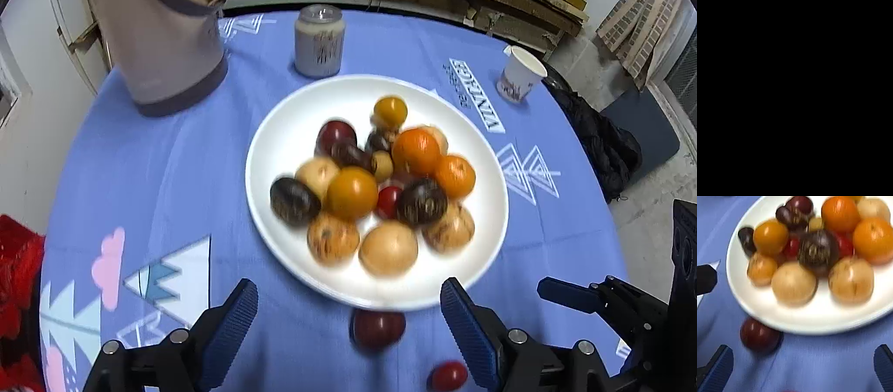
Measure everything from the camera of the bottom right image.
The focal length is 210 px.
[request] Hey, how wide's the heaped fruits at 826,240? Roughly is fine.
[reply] ~41 mm.
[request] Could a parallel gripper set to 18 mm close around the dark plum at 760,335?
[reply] No.
